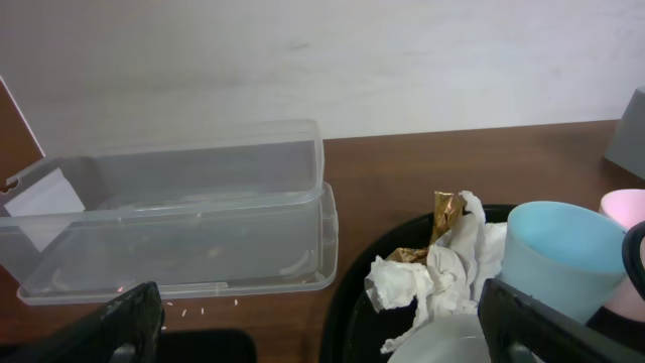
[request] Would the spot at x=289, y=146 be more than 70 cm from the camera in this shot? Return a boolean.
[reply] false
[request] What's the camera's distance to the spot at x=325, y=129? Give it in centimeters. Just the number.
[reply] 58.9
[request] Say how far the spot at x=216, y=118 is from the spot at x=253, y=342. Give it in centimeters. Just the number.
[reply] 40.5
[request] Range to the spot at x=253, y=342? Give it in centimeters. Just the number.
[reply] 26.8
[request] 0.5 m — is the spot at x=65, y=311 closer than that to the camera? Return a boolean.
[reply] true
